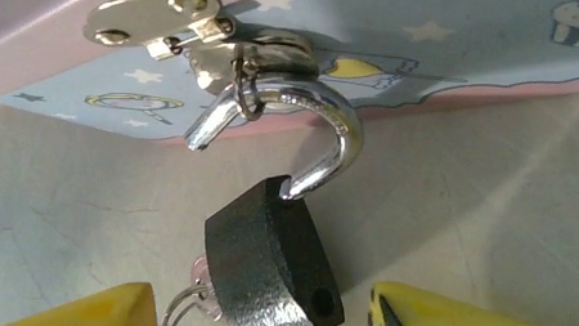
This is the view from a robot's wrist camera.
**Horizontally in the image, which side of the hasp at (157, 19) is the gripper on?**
Right

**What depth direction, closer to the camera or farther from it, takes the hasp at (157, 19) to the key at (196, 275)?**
Farther

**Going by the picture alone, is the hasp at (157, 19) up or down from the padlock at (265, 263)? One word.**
Up

